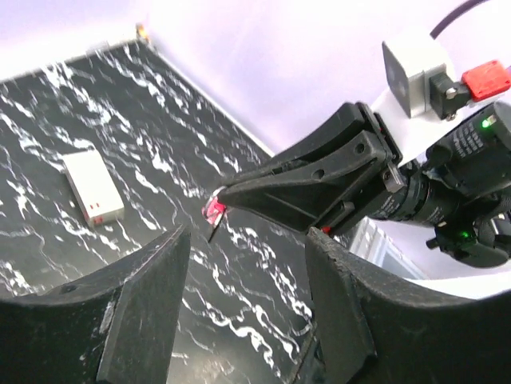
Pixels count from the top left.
Depth-wise, which is further back, the small white rectangular box or the short pink strap?
Answer:
small white rectangular box
How long is the small white rectangular box in reality? [metres] Number only.
Answer:
0.123
From the small white rectangular box @ (93, 186), how far is the short pink strap @ (214, 210)? [metres] Number only.
Answer:
0.304
